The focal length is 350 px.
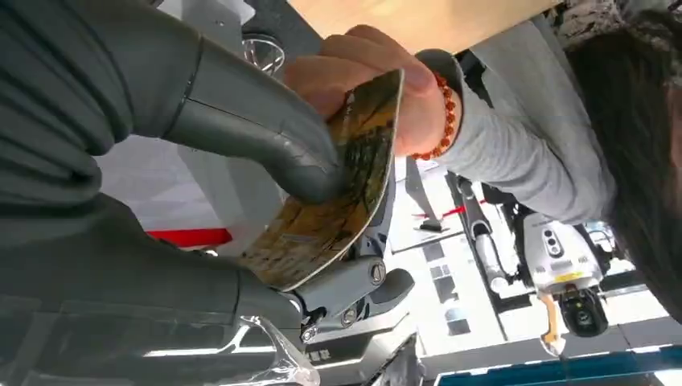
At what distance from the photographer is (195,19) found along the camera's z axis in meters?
1.17

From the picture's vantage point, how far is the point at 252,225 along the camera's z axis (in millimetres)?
1010

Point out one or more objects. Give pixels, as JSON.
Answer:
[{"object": "gold-patterned card", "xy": [342, 192]}]

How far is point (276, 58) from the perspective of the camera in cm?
165.7
